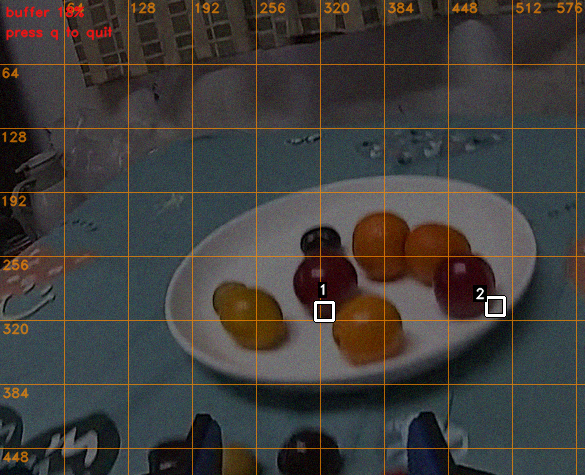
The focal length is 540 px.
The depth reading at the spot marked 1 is fourteen inches.
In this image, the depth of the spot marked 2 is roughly twelve inches.
